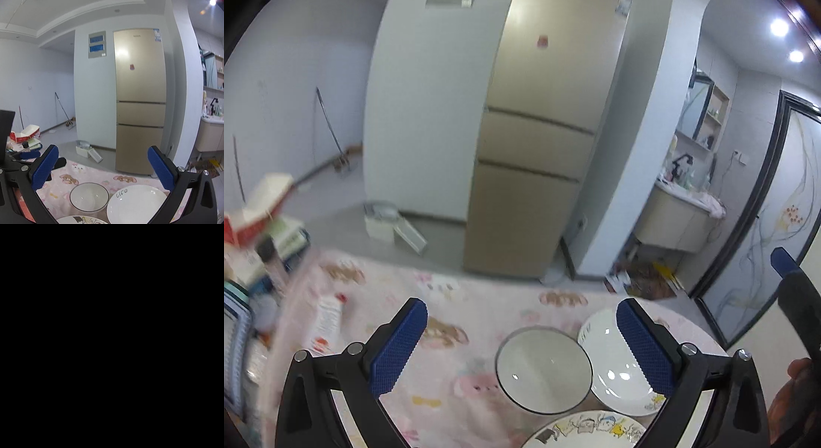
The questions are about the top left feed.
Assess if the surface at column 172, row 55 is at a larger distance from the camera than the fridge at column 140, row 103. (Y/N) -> Y
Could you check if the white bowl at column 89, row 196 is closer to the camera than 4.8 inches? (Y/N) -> N
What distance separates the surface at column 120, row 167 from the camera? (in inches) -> It's about 49.8 inches away.
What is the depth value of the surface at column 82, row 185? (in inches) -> Around 11.1 inches.
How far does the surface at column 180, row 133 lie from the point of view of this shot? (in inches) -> Approximately 41.6 inches.
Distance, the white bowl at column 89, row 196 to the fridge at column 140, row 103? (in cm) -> Estimated: 92.4 centimeters.
